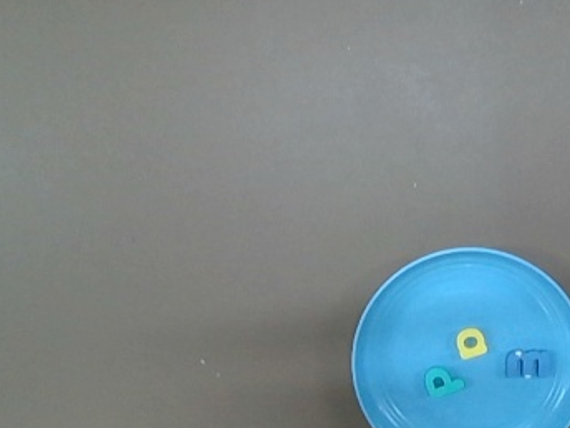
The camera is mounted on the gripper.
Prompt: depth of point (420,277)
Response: around 0.537 metres

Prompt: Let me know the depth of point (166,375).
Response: around 0.595 metres

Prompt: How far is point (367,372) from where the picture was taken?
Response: around 0.542 metres

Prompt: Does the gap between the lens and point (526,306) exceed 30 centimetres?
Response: yes

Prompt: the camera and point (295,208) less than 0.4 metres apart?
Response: no

